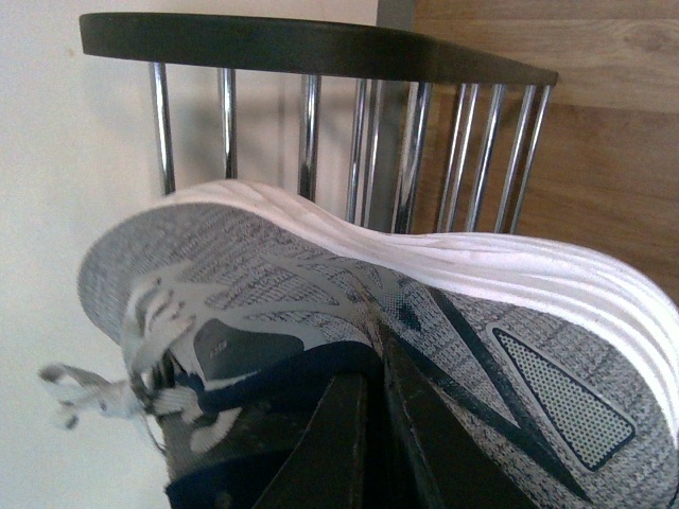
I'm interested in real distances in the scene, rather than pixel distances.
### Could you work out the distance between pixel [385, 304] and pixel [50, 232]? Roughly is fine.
~0.25m

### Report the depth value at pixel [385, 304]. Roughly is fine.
~0.13m

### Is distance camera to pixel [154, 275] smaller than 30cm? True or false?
True

